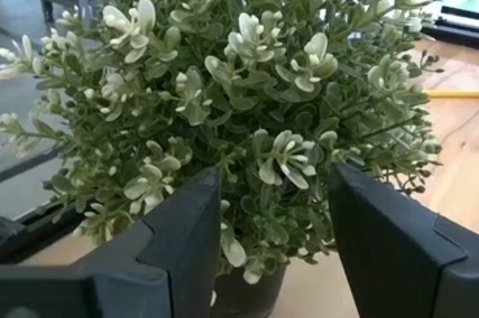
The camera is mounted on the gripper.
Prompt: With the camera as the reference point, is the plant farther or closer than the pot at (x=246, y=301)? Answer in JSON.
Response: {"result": "closer"}

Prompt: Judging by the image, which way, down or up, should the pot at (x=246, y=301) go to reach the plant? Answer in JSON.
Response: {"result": "up"}

